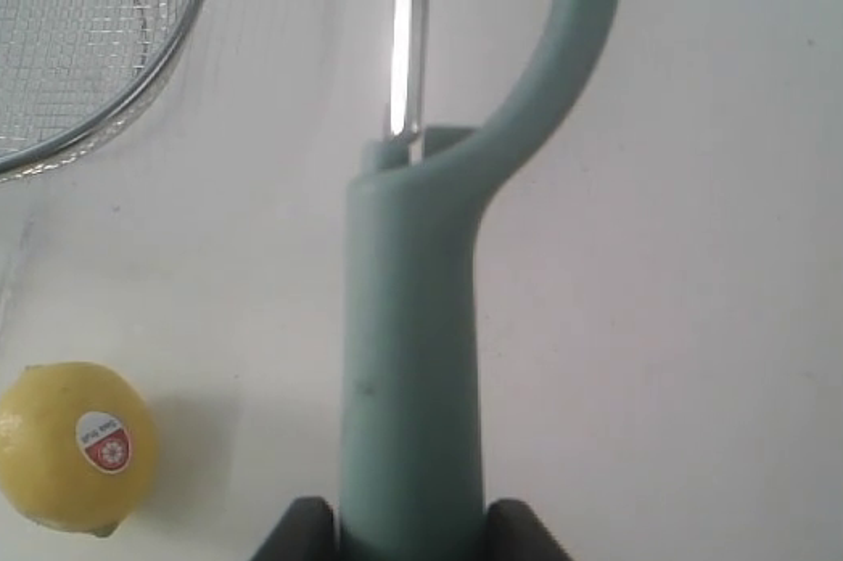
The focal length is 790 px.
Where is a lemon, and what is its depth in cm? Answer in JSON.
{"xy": [71, 446], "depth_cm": 27.7}
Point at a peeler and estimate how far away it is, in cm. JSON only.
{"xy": [412, 388], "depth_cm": 10.4}
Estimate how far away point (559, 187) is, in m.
0.348
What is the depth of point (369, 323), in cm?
10.6
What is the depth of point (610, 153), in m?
0.350
